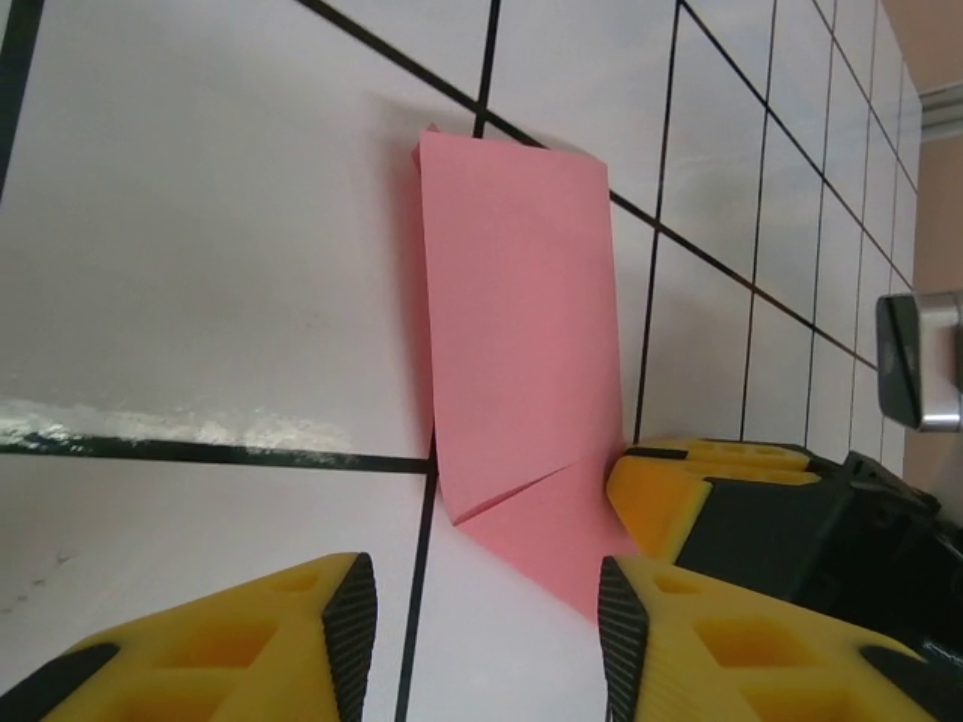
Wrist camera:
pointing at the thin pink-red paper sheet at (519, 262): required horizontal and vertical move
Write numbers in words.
Right: one centimetre; up: two centimetres

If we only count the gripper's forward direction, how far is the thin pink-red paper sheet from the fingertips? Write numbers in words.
Ten centimetres

